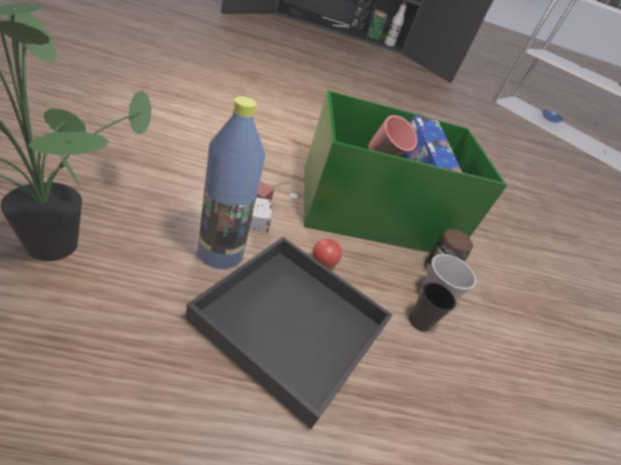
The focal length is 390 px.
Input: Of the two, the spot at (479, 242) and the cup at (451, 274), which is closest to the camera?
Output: The cup at (451, 274).
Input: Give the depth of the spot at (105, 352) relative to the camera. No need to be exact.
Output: 556 mm.
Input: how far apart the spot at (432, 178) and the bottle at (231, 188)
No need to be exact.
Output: 418 mm.
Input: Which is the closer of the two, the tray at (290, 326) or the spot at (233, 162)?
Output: The spot at (233, 162).
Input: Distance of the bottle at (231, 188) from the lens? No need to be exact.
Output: 603 mm.
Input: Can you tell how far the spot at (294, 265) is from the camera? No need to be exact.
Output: 776 mm.
